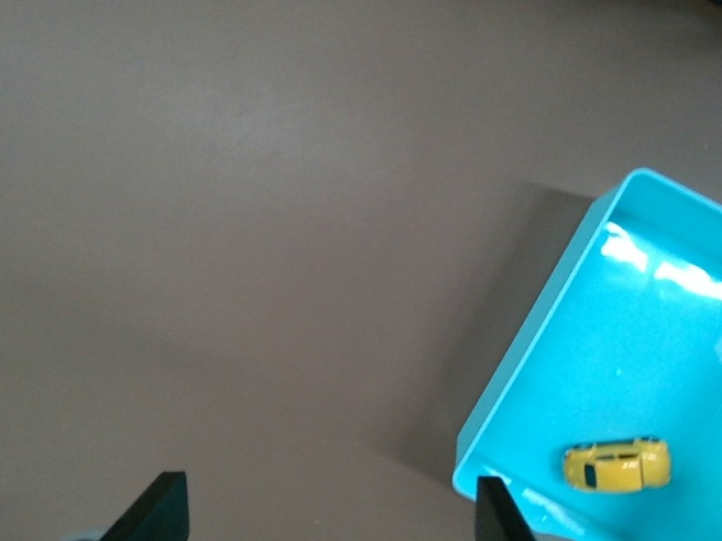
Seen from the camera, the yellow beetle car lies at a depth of 48.5 centimetres.
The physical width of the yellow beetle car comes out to 4.9 centimetres.
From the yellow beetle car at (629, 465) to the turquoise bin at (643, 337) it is 13.0 centimetres.
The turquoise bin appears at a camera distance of 50.7 centimetres.
